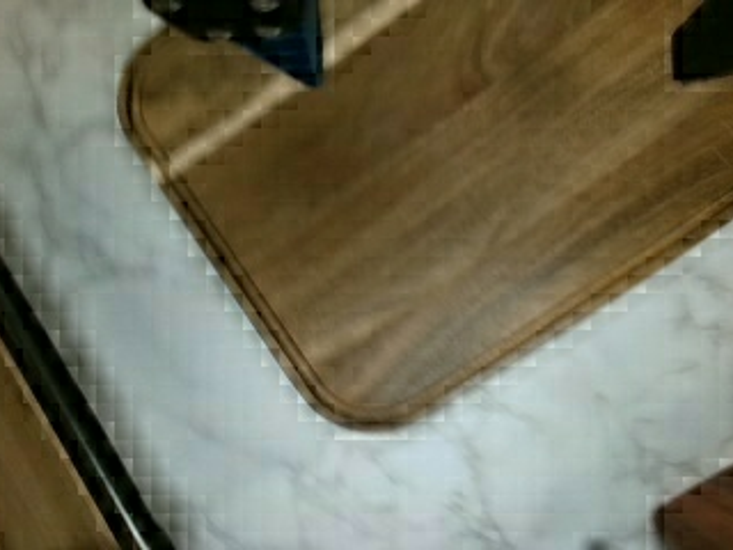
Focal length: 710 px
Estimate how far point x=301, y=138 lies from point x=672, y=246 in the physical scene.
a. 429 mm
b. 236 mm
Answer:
b
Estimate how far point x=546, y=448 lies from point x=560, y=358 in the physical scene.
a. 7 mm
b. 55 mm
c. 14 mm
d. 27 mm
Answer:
b
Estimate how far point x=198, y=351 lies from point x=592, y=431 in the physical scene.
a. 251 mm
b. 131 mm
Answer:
a
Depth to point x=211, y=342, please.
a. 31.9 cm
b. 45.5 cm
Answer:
b
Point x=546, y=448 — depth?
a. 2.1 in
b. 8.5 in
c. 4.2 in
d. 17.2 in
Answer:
d
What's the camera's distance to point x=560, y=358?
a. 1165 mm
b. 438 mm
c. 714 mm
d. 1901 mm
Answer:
b
